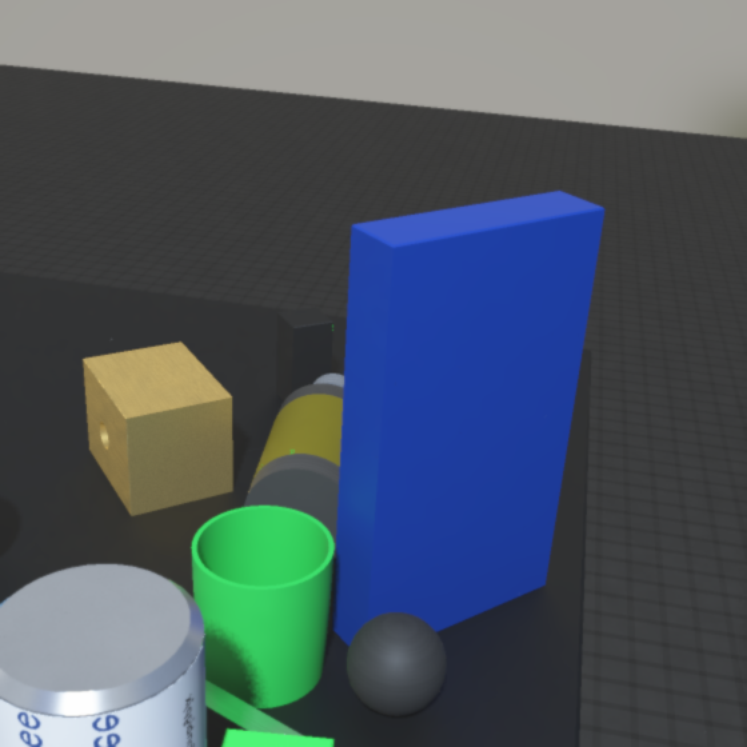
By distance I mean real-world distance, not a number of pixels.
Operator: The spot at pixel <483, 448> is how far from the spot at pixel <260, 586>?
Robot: ~0.12 metres.
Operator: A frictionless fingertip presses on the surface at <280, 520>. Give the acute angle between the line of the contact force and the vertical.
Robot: ~89 deg.
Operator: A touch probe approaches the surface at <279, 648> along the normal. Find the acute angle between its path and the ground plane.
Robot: ~2 deg.
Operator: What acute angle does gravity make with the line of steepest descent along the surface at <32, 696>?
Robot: ~45 deg.
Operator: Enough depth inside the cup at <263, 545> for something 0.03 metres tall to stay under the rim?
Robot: Yes.
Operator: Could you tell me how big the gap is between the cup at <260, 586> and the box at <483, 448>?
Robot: ~0.01 metres.
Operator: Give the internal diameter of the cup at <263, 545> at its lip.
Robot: ~0.06 metres.
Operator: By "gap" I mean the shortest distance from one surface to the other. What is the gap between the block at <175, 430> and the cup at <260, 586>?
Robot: ~0.11 metres.
